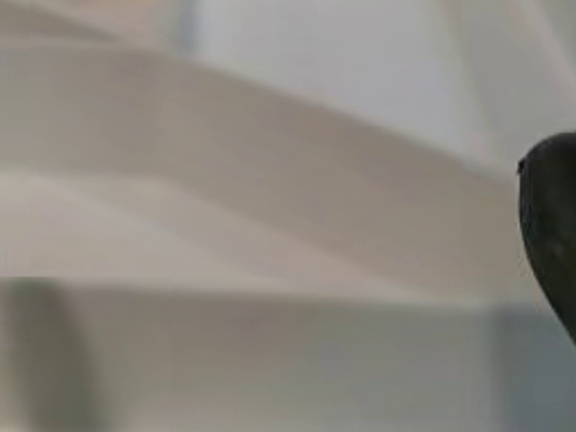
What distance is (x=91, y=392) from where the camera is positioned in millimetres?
140

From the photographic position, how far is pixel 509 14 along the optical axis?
234 millimetres

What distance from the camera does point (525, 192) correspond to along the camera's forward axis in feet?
0.350

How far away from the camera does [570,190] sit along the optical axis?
0.096 meters

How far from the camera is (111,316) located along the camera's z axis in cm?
13.1

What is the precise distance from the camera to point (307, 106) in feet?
0.470

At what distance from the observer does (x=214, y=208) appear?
0.529 ft

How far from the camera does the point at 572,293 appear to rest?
0.096 m

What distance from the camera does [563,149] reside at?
0.101 metres
